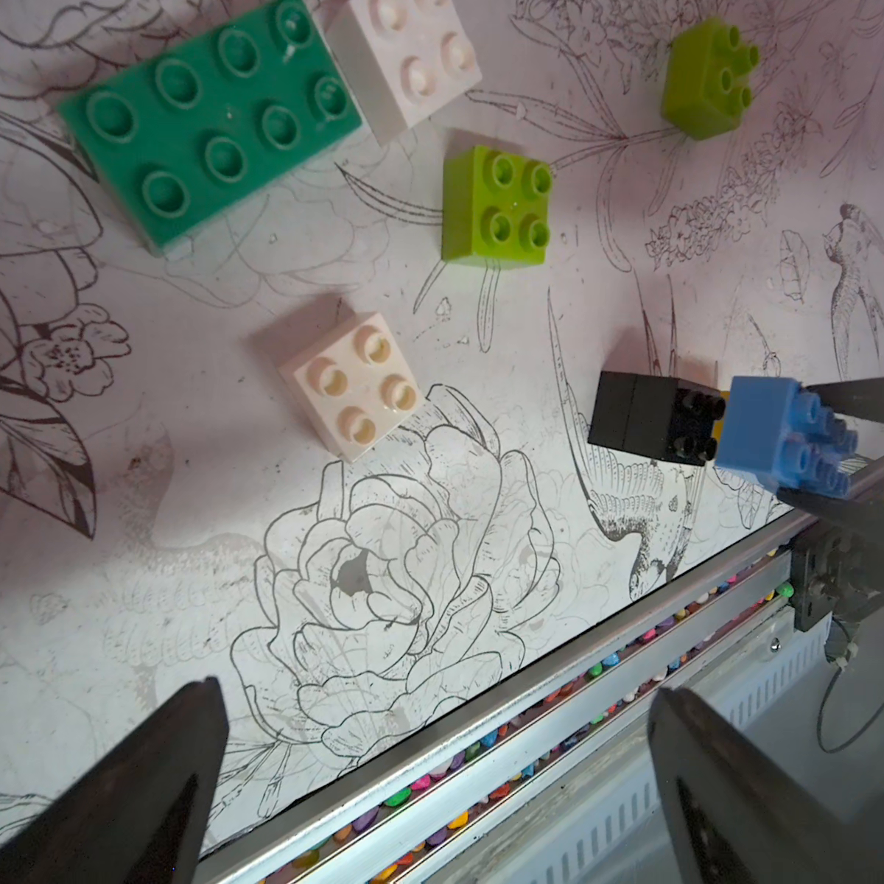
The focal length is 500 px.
Input: If y counts upward from the bottom of the image, does min(y of the white square plastic brick @ (x=351, y=387), y of the long dark green plastic brick @ (x=210, y=130)) equal the y of the white square plastic brick @ (x=351, y=387)?
Output: yes
Input: A point one quarter of the way from the white square plastic brick @ (x=351, y=387) toward the long dark green plastic brick @ (x=210, y=130) lies on which side of the white square plastic brick @ (x=351, y=387), right or left?
Output: left
Input: Which way should the gripper move sideways to back away from the long dark green plastic brick @ (x=210, y=130), left or right, from the camera's view?
Output: right
